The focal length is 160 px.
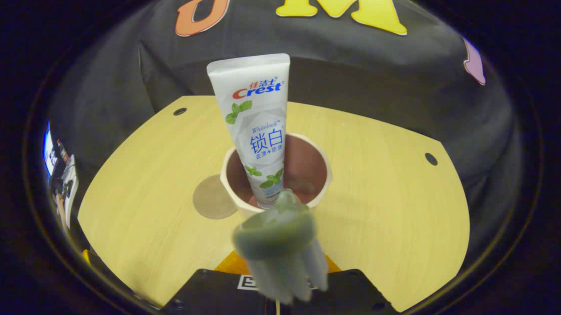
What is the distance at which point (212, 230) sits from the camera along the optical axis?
0.205 m

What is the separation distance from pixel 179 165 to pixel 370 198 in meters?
0.389

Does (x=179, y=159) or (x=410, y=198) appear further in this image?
(x=179, y=159)

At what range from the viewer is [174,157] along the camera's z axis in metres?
0.315

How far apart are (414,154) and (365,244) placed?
31.4 cm

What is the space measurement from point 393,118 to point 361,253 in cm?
43.5

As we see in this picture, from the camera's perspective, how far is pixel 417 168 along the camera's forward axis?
28.3 cm

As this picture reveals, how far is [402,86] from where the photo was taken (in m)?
0.291

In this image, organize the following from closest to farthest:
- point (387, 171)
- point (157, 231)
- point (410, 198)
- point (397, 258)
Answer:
point (397, 258) → point (157, 231) → point (410, 198) → point (387, 171)

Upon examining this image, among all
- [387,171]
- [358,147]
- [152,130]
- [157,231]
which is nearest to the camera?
[157,231]

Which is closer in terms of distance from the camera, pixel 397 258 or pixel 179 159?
pixel 397 258

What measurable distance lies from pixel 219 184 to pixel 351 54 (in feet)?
1.468

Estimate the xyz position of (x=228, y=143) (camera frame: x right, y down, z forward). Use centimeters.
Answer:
(-11.6, -3.7, 34.5)

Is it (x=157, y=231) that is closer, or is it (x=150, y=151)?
(x=157, y=231)

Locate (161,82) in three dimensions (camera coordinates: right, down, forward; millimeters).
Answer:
(-479, -349, 435)

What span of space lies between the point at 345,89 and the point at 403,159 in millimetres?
262

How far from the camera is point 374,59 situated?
270mm

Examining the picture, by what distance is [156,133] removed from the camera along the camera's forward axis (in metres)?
0.394

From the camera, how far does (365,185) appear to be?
261 millimetres

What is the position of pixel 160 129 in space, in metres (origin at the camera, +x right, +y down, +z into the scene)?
(-0.394, -0.109, 0.406)

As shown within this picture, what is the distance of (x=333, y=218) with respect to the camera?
22.1 centimetres

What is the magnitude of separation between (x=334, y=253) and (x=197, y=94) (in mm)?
708

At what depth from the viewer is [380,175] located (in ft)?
0.903
